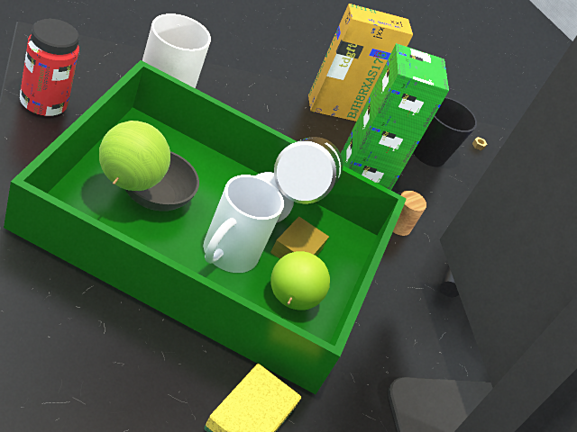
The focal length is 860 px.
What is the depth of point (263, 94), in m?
1.313
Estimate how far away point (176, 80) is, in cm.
114.1
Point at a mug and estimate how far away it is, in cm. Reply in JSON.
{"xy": [241, 228], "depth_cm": 98.3}
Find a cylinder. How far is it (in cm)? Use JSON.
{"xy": [409, 212], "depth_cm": 115.9}
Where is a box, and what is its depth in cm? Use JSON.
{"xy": [356, 60], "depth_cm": 126.1}
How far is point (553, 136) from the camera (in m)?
0.884
